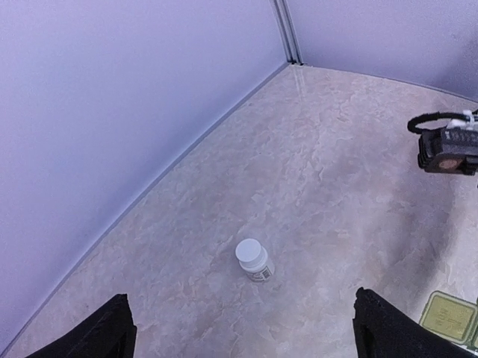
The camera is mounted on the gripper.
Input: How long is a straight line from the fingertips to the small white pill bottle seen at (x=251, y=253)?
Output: Estimated at 177 mm.
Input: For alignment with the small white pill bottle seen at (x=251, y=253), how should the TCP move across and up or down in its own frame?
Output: It's 11 mm to the right and 101 mm down.
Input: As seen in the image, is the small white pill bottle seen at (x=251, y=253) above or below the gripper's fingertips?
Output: The small white pill bottle seen at (x=251, y=253) appears above the gripper's fingertips in the image.
